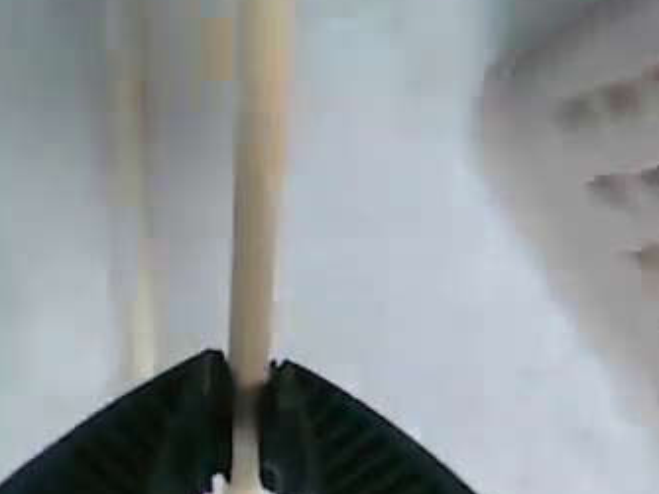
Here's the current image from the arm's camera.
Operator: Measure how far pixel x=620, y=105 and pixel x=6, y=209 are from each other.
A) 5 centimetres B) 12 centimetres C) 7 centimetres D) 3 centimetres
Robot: B
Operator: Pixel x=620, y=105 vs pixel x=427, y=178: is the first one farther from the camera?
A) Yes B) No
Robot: B
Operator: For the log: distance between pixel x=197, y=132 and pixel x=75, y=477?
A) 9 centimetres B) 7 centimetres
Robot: A
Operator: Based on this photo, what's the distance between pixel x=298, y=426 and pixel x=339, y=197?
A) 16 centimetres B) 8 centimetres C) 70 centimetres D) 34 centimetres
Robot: B
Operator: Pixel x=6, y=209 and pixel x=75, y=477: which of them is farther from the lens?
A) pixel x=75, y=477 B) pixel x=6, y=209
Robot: B
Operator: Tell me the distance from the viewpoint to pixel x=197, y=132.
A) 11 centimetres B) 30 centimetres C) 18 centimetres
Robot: C
